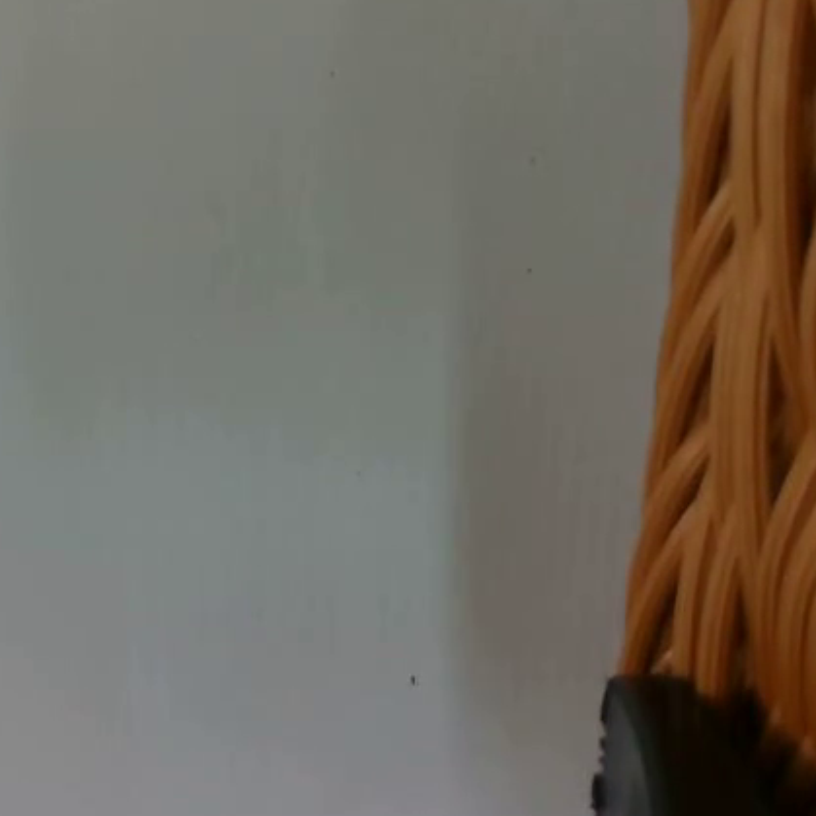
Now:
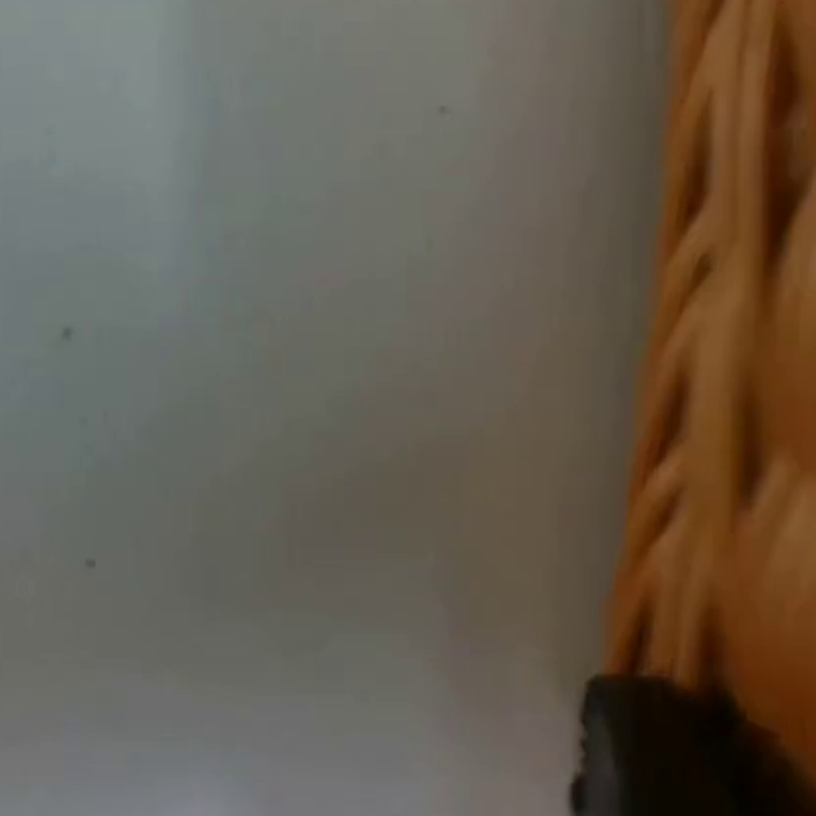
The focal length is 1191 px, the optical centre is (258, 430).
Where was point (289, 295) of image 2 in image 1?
[637, 152]
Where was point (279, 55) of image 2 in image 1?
[641, 35]
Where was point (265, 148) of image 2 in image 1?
[632, 79]
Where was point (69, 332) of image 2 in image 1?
[545, 165]
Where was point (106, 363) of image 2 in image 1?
[558, 181]
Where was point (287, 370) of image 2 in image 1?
[633, 191]
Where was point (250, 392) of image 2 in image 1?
[616, 201]
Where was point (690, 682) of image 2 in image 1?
on the gripper
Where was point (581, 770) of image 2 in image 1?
on the gripper
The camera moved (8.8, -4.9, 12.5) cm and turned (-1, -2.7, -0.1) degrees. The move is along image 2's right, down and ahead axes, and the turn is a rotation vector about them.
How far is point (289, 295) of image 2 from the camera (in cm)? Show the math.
In image 1: (637, 152)
Lens distortion: small
Corrected for the turn = (637, 152) rotated by (1, 2.7, 0.1) degrees = (702, 126)
Shift in x = 702 − 289 = 413 px
Pixels from centre = 702 − 258 = 444 px
Depth = (focal length × move right − pixels from centre × move ahead) / shift = (1191 × 8.8 − 444 × 12.5) / 413 = (10480.8 − 5550) / 413 = 4930.8 / 413 = 11.9 cm
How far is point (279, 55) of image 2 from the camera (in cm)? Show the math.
In image 1: (641, 35)
Lens distortion: small
Corrected for the turn = (641, 35) rotated by (1, 2.7, 0.1) degrees = (707, 6)
Shift in x = 707 − 279 = 428 px
Pixels from centre = 707 − 258 = 449 px
Depth = (focal length × move right − pixels from centre × move ahead) / shift = (1191 × 8.8 − 449 × 12.5) / 428 = (10480.8 − 5612.5) / 428 = 4868.3 / 428 = 11.4 cm
